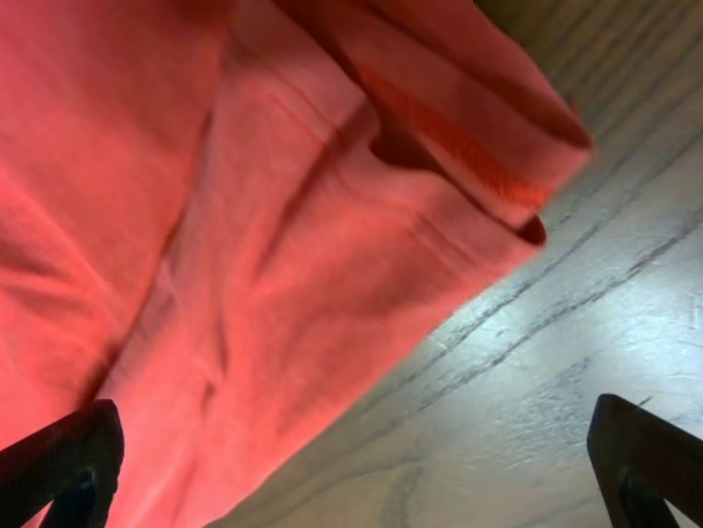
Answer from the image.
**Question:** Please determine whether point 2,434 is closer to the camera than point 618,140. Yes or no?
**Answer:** No

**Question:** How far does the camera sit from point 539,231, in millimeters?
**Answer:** Point 539,231 sits about 136 millimetres away.

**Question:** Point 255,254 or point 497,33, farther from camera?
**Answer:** Point 255,254 is deeper.

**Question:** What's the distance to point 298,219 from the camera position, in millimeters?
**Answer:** Depth: 147 millimetres.

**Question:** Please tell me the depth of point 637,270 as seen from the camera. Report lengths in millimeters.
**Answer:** It's roughly 135 millimetres from the lens.

